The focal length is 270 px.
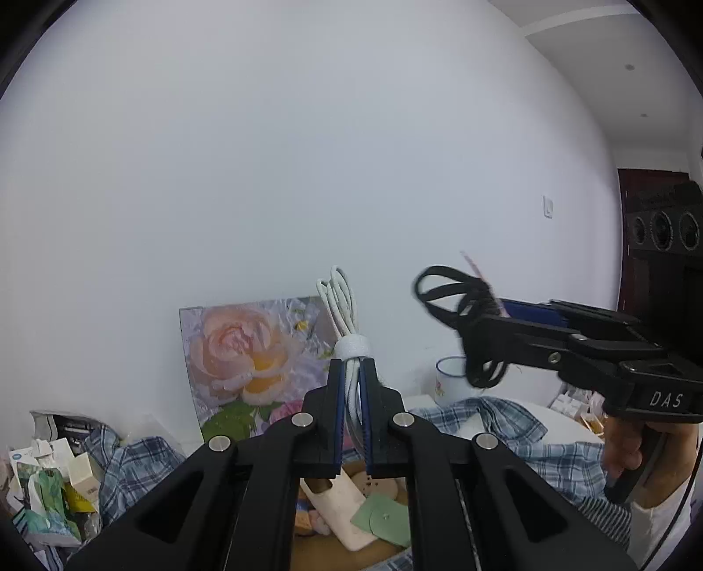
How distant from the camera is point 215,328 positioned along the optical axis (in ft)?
1.325

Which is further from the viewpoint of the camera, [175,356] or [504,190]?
[504,190]

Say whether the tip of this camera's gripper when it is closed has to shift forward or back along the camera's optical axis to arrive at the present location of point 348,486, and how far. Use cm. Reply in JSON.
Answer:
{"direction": "forward", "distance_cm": 19.8}

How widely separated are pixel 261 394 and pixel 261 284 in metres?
0.193

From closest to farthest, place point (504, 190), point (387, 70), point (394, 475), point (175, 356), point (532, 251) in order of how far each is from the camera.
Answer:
point (394, 475) → point (175, 356) → point (387, 70) → point (504, 190) → point (532, 251)

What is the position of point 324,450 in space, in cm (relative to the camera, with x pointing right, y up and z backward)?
(-0.8, -4.6, -7.1)

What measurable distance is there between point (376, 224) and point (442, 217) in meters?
0.193

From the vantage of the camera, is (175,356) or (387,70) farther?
(387,70)

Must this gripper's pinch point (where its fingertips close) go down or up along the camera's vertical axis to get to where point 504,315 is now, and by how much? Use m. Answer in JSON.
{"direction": "up", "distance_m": 0.025}

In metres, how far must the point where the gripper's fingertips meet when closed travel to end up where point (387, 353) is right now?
0.499

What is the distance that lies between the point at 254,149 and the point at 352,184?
20.6 centimetres

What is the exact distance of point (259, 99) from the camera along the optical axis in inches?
15.57

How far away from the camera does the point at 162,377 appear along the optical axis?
0.402 m

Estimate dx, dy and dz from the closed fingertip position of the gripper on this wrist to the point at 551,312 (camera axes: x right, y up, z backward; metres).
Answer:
(0.121, 0.025, 0.000)

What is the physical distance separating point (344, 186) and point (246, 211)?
0.196 metres

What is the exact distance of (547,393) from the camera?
1.131m

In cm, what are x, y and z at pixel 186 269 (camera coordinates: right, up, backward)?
(-28.4, 4.6, -40.3)

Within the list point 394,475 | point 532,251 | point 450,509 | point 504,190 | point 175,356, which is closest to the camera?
point 450,509

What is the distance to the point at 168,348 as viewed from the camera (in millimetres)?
404

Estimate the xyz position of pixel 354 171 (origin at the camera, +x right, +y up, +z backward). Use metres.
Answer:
(0.005, 0.255, -0.508)

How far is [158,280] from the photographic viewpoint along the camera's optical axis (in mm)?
381

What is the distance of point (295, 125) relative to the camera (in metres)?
0.439

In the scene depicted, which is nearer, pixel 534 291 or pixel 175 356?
pixel 175 356

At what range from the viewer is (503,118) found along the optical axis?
2.263ft

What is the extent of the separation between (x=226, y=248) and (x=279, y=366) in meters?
0.222

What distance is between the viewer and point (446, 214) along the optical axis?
62.6 cm

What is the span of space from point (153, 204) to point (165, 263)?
10.9cm
